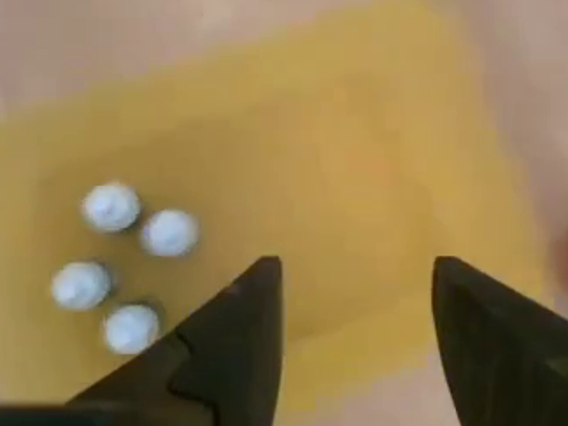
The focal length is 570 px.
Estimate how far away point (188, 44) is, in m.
0.256
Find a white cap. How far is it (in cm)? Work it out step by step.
Pixel: (134, 321)
Edge pixels: (104, 328), (158, 328)
Apparent size = 158 − 104 = 54 px
Real size ≈ 1.9 cm
Depth = focal length × real size / apparent size = 570 × 1.9 / 54 = 20.1 cm
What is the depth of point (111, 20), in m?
0.251
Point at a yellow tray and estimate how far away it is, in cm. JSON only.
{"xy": [312, 137], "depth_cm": 26.1}
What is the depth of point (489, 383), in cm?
8.1
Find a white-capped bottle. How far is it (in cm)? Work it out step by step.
Pixel: (111, 204)
Edge pixels: (83, 207), (139, 207)
Apparent size = 139 − 83 = 56 px
Real size ≈ 2.0 cm
Depth = focal length × real size / apparent size = 570 × 2.0 / 56 = 20.4 cm
